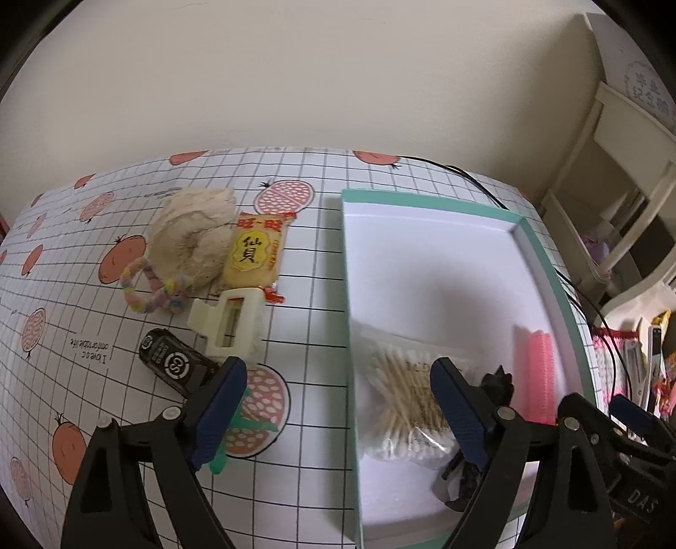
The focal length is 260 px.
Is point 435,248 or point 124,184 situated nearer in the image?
point 435,248

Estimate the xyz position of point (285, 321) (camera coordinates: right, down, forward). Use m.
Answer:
(-0.038, 0.024, 0.191)

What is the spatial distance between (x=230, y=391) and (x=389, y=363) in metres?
0.097

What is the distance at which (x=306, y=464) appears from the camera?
0.450 ft

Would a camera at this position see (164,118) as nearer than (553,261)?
No

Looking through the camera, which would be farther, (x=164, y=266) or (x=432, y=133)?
(x=432, y=133)

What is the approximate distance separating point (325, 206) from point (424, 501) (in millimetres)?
276

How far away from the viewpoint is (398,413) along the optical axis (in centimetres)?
13.3

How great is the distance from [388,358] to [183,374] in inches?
5.01

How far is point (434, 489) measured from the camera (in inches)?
5.01

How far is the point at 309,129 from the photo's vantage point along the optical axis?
0.345 meters

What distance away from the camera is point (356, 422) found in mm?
130

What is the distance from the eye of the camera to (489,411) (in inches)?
2.68

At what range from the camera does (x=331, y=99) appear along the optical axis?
30.3cm

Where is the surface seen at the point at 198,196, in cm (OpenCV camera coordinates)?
(-12.3, -8.2, 19.8)

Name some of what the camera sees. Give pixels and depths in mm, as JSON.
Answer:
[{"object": "black tube", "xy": [173, 365], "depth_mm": 135}, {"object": "pink hair roller clip", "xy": [539, 372], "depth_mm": 158}, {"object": "beige pouch", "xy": [194, 237], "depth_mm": 205}, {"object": "cotton swab pack", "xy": [406, 406], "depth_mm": 134}, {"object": "black figurine", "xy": [499, 382], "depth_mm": 146}, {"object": "teal-rimmed white box", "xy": [545, 262], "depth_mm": 219}]

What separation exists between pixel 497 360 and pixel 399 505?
0.137m

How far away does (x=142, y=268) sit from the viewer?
0.167 meters
